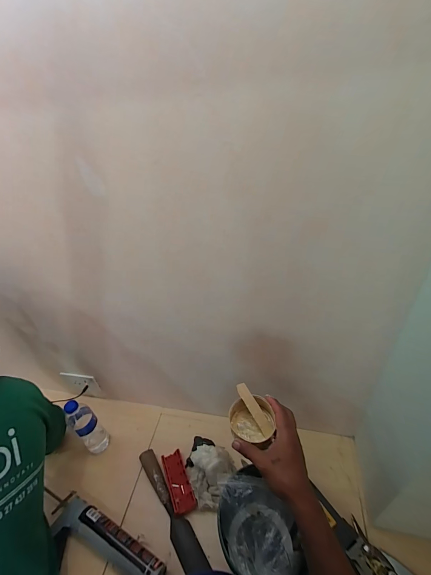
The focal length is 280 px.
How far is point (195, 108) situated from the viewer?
369 mm

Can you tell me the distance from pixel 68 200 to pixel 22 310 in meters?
0.387

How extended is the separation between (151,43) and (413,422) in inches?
29.32

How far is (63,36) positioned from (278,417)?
62.4 centimetres

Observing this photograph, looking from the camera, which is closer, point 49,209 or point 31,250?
point 49,209

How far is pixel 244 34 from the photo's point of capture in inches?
12.46

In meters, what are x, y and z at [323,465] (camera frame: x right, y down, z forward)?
(0.263, 0.432, 0.670)

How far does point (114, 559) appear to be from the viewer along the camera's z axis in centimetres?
57.3

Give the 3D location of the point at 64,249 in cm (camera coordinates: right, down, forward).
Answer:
(-30.4, -7.6, 55.5)

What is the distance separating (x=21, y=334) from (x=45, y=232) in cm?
40.7

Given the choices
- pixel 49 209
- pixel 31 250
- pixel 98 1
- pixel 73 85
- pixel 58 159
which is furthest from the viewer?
pixel 31 250

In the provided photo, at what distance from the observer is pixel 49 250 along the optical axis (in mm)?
569

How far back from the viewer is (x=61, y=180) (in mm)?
468

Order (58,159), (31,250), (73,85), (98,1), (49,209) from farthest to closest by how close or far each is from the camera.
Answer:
(31,250) > (49,209) > (58,159) > (73,85) > (98,1)

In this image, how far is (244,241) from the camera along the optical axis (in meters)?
0.484

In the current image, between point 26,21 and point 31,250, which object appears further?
point 31,250

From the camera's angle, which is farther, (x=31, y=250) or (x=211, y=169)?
(x=31, y=250)

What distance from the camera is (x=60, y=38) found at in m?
0.340

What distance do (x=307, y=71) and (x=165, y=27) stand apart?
0.570 feet

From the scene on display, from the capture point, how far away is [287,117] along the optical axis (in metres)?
0.366

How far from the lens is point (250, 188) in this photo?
427 millimetres

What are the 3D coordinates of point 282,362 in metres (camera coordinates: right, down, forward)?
(0.157, 0.176, 0.651)

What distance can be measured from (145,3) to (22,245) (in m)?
0.482
